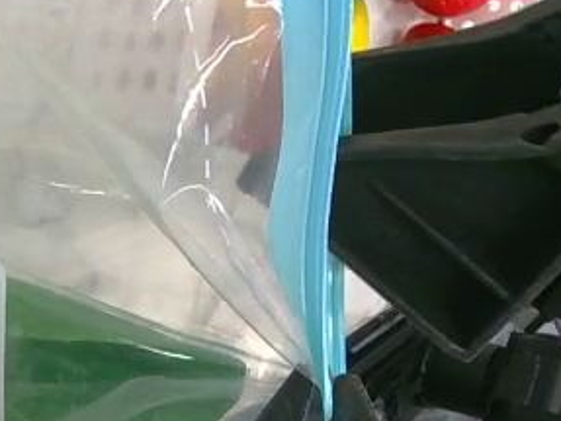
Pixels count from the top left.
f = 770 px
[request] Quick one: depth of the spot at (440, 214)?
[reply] 194 mm.
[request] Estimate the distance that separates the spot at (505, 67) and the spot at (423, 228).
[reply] 75 mm.
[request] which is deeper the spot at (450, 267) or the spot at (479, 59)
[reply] The spot at (479, 59).
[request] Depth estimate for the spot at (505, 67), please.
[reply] 242 mm.
